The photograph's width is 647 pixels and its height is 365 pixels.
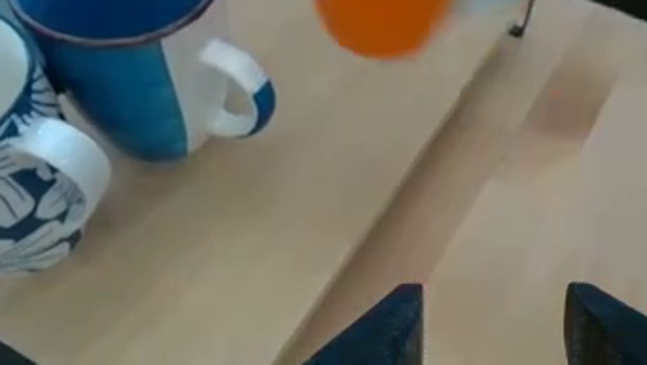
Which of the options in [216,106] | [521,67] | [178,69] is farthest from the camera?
[521,67]

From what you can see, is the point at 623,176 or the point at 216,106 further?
the point at 623,176

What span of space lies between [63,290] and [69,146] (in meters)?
0.100

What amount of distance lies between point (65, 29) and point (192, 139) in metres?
0.076

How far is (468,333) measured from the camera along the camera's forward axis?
34.9 centimetres

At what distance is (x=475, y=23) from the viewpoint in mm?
429

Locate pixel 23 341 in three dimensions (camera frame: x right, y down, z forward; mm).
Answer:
(-135, 73, 306)

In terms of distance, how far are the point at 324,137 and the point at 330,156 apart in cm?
1.4

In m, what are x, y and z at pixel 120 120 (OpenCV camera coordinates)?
(-0.093, -0.029, 0.311)

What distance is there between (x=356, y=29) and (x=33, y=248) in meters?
0.175

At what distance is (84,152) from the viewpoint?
0.836ft

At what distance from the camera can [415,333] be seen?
0.288 feet

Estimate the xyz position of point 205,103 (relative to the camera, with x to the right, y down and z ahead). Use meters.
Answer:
(-0.057, -0.039, 0.322)

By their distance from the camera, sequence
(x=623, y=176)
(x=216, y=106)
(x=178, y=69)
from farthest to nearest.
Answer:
(x=623, y=176), (x=216, y=106), (x=178, y=69)

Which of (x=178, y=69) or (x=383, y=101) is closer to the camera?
(x=178, y=69)

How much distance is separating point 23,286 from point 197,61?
0.138 metres

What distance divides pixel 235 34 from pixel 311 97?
7.0 cm

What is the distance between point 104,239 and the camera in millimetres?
335

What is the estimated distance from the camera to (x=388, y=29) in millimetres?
267

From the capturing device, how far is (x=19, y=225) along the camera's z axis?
28.1cm

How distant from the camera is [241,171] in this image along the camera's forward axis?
1.179 feet

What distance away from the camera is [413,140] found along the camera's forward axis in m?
0.374
